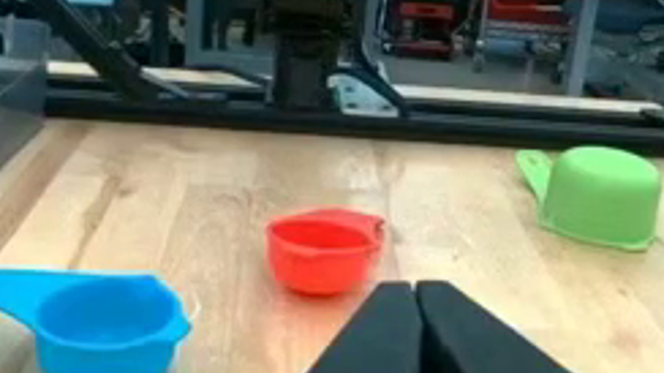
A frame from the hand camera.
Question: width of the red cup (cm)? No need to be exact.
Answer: About 6 centimeters across.

